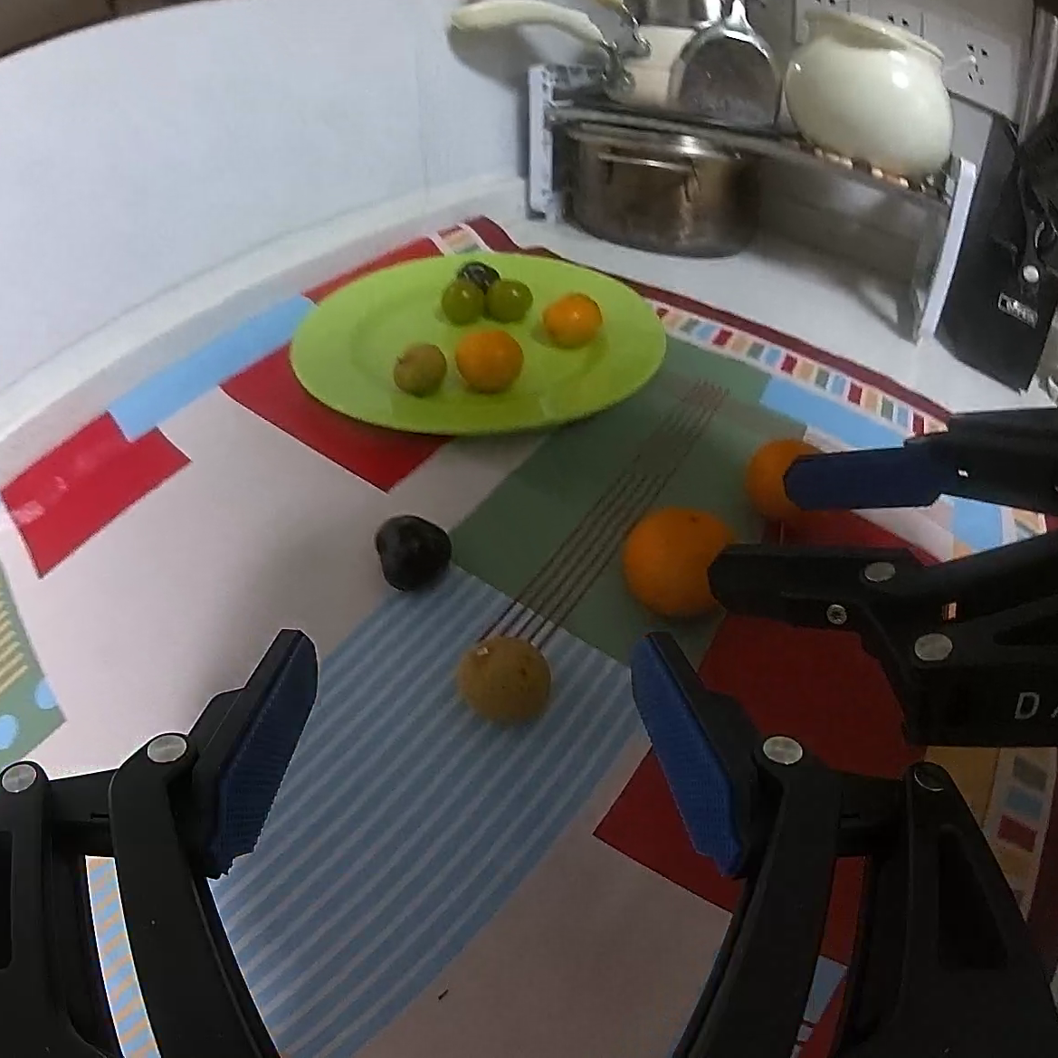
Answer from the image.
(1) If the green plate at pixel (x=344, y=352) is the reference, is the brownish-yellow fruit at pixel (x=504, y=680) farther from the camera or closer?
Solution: closer
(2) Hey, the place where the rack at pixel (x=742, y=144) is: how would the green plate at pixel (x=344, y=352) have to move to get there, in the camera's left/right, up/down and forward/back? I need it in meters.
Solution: 0.295 right; 0.202 up; 0.035 forward
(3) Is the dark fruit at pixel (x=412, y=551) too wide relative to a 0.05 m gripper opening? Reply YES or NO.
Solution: NO
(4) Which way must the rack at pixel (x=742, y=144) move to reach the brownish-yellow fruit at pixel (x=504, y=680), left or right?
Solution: left
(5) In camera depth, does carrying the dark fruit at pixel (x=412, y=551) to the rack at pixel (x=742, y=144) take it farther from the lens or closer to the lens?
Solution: farther
